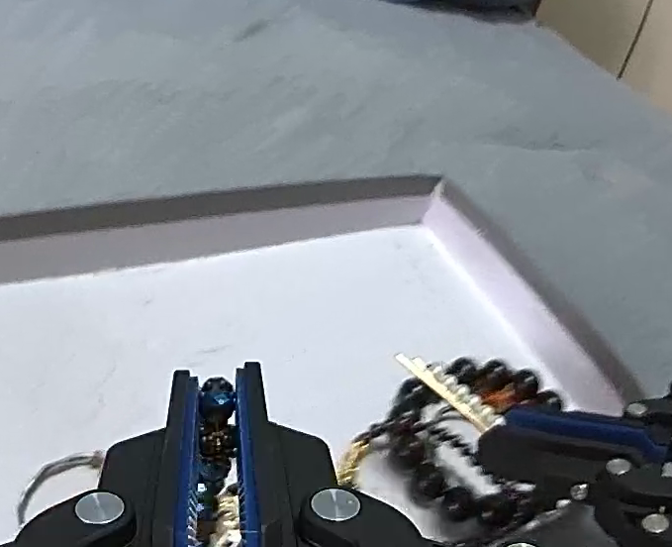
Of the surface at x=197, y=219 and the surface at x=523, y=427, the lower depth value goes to the surface at x=523, y=427.
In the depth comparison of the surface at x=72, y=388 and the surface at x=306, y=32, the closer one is the surface at x=72, y=388.
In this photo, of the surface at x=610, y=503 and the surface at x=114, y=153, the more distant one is the surface at x=114, y=153.
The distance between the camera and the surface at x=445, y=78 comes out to 63cm.
